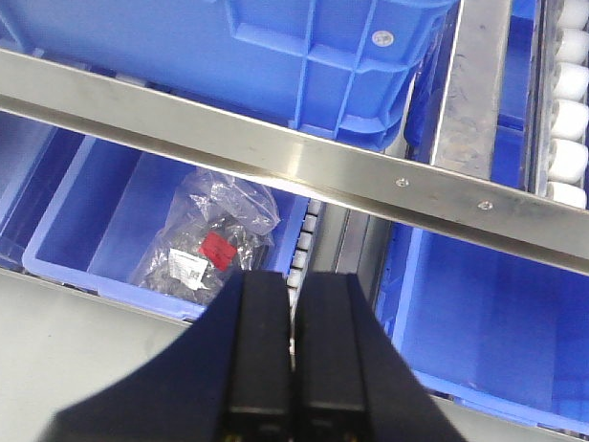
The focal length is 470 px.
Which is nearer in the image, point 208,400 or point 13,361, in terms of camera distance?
point 208,400

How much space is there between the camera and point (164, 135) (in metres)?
0.369

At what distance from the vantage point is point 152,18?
262mm

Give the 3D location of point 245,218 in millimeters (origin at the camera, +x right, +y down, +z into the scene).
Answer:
(-83, -4, 791)

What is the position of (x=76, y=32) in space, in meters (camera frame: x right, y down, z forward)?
(-0.140, -0.121, 0.295)

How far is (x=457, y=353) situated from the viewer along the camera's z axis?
2.695 ft

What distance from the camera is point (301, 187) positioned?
0.390 metres

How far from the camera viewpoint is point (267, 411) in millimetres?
77

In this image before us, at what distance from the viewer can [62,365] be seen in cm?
91.3

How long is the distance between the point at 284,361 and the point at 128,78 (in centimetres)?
29.9

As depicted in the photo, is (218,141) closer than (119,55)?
No

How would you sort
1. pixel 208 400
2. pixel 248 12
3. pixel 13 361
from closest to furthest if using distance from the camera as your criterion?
pixel 208 400
pixel 248 12
pixel 13 361

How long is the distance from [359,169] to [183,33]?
0.481 feet

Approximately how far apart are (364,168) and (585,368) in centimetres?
62.0

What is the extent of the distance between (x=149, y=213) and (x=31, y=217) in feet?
0.612

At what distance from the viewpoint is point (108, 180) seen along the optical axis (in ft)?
2.586

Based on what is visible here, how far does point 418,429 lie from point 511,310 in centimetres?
86.5

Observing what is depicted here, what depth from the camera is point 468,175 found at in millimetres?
301

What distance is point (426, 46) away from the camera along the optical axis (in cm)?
25.9

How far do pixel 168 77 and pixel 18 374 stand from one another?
835mm

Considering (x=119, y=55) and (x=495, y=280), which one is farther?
(x=495, y=280)

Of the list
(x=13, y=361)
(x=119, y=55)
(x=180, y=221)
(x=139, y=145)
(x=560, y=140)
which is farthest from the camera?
(x=13, y=361)

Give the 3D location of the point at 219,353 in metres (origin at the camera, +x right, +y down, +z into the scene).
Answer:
(-0.013, 0.023, 0.084)
